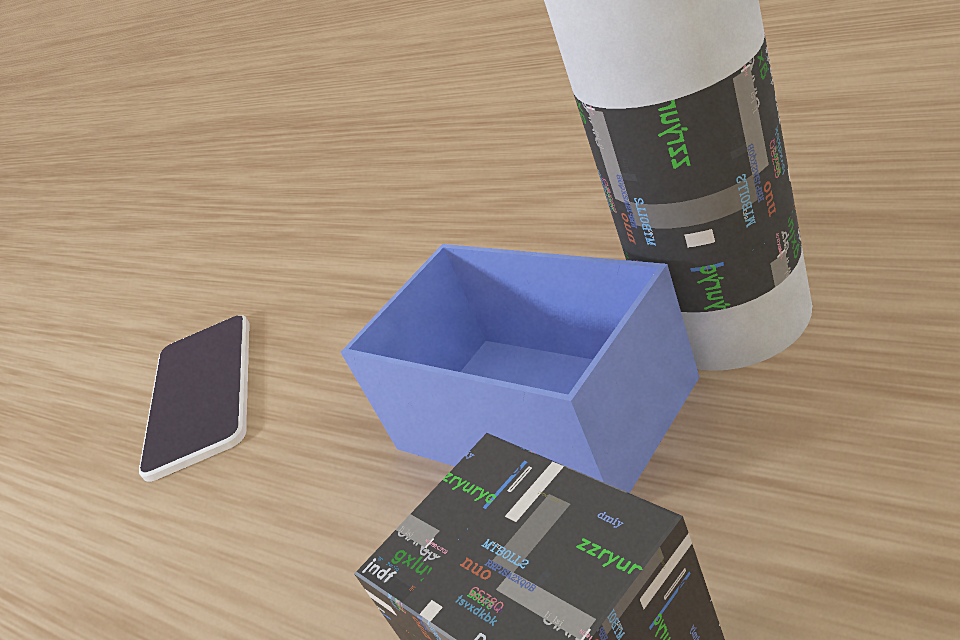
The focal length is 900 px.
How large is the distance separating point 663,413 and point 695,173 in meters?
0.119

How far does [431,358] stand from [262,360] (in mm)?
171

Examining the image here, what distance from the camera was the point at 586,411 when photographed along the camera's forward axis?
38.5cm

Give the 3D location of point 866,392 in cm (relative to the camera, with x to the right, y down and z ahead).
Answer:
(18.1, 3.4, 42.1)

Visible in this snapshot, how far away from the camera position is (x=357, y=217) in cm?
75.7

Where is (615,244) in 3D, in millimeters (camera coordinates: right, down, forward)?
(89, -50, 590)

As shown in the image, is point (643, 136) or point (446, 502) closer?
point (446, 502)

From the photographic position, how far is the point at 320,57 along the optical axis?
1159 mm

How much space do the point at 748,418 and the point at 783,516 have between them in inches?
2.42

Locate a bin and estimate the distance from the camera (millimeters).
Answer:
(530, 345), 529 millimeters

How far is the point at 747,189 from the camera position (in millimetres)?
405

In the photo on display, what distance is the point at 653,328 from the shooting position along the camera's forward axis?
422 mm

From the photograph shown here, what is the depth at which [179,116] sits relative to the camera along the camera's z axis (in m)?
1.177

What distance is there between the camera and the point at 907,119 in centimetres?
58.3

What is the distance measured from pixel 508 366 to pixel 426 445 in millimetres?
74

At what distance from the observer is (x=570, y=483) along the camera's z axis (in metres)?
0.268

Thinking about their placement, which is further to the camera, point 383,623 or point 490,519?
point 383,623

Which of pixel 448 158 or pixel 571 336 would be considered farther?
pixel 448 158
